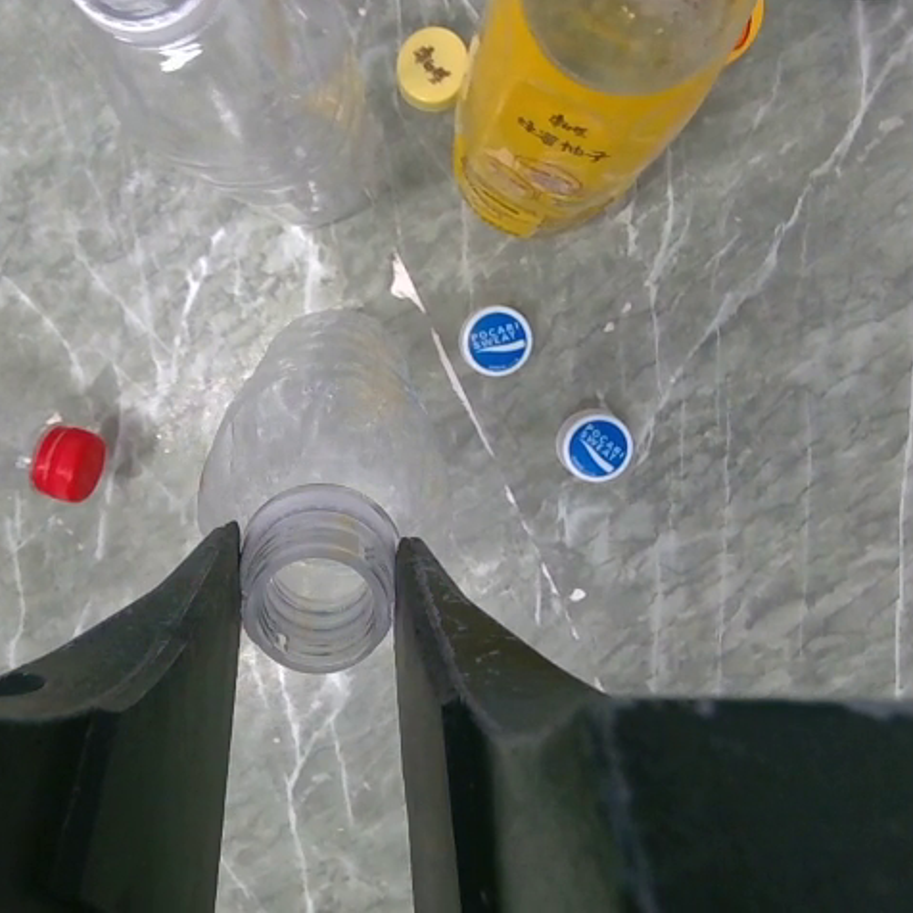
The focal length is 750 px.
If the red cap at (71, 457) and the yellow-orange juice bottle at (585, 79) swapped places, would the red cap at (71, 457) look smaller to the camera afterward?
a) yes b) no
b

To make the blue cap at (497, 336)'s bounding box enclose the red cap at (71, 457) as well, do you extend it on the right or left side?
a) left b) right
a

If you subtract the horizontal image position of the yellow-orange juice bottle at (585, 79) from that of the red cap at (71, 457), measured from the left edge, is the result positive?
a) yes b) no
b

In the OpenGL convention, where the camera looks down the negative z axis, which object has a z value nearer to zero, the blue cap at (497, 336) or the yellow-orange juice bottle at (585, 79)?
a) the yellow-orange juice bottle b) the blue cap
a

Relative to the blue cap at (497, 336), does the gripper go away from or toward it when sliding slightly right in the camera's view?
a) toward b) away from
a

